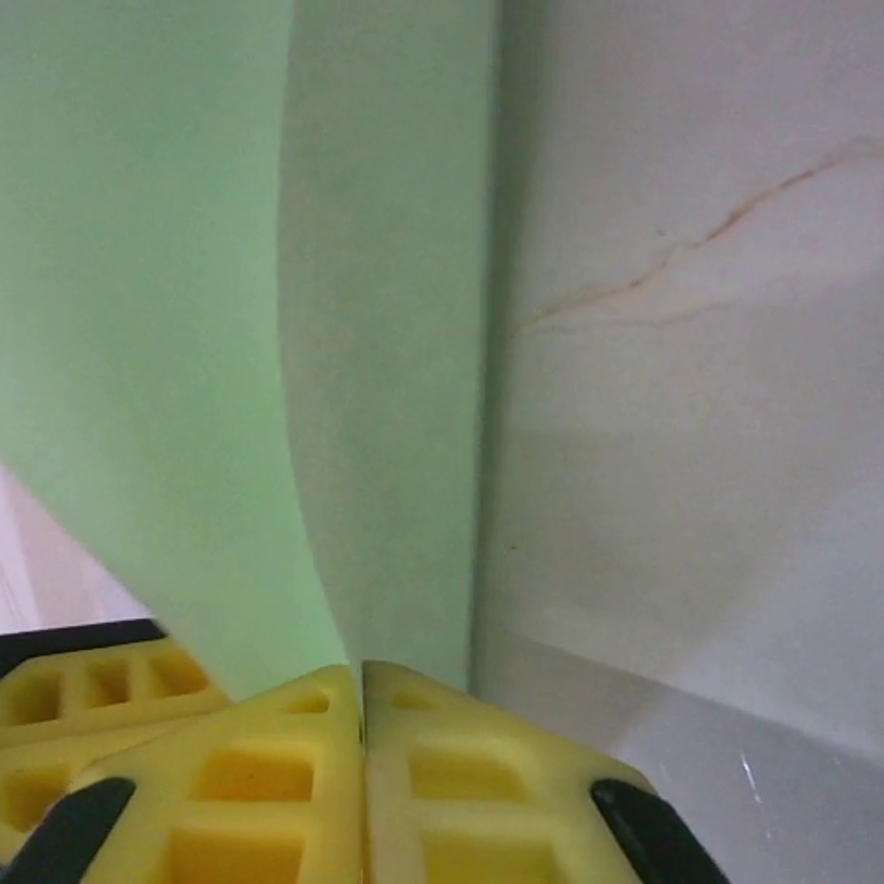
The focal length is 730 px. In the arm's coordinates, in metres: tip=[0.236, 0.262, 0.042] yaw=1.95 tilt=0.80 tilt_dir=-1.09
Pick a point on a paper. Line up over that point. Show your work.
Paper: pixel (137, 314)
Spot straight below the gripper: (507, 586)
Error right in the image ~ -0.063 m
Error up in the image ~ 0.033 m
Image right, in the arm's axes = (cos(yaw), sin(yaw)) = (cos(1.95), sin(1.95)) = (-0.370, 0.929)
Image up, in the arm's axes = (-sin(yaw), cos(yaw)) = (-0.929, -0.370)
Move = error right * image right + error up * image up = -0.063 * (-0.370, 0.929) + 0.033 * (-0.929, -0.370) = (-0.007, -0.071) m
Target = tip + move = (0.236, 0.262) + (-0.007, -0.071) = (0.229, 0.191) m
Distance to move = sqrt((-0.007)**2 + (-0.071)**2) = 0.071 m
Already lined up (within 0.02 m)? 0.071 >= 0.02, so no
